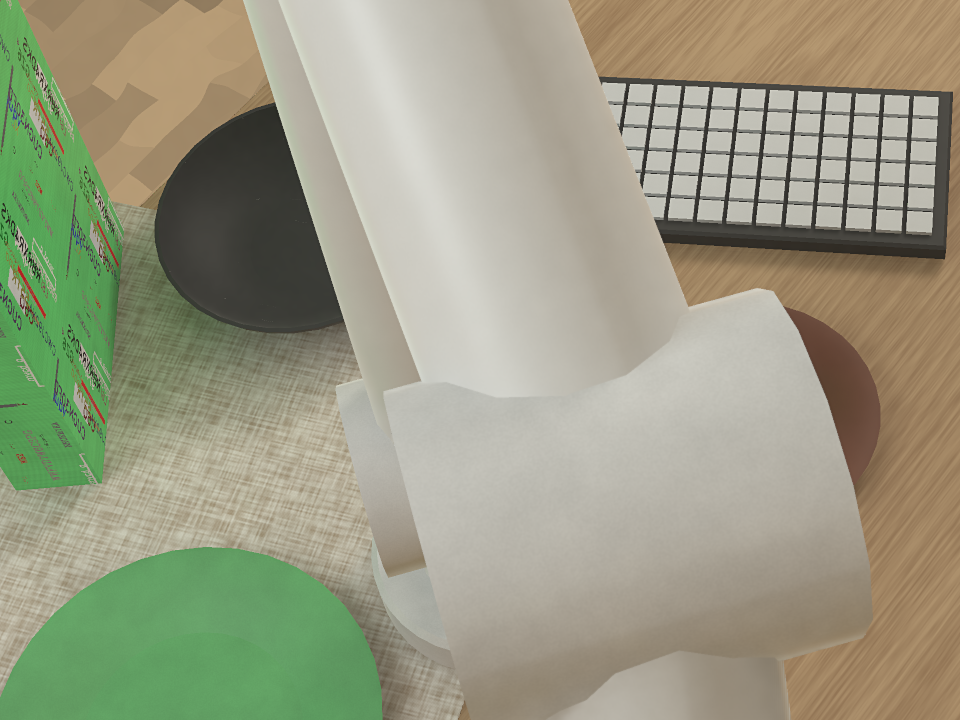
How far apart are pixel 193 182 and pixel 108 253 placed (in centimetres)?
7.5

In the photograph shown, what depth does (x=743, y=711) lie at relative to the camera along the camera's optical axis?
547 millimetres

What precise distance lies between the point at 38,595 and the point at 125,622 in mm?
67

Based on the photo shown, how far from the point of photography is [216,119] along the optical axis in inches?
86.57

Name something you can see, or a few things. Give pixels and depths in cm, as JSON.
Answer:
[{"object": "keyboard", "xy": [790, 164], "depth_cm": 128.5}]

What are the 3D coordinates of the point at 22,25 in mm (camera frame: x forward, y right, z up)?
(1154, -270, 198)

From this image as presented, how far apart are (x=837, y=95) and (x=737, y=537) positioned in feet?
2.734

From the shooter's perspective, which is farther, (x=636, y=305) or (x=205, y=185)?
(x=205, y=185)

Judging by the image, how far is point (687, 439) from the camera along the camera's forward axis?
52.5cm

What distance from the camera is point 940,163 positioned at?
1271mm

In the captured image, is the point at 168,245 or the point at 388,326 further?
the point at 168,245

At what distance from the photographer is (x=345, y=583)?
1.175m

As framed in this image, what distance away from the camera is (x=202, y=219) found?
1.315m

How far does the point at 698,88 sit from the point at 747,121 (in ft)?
0.145

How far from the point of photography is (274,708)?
113.2 cm

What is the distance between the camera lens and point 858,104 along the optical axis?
1.301 meters

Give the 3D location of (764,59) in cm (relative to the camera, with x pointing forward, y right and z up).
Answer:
(135.4, 19.7, 20.8)

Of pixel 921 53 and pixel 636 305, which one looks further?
pixel 921 53
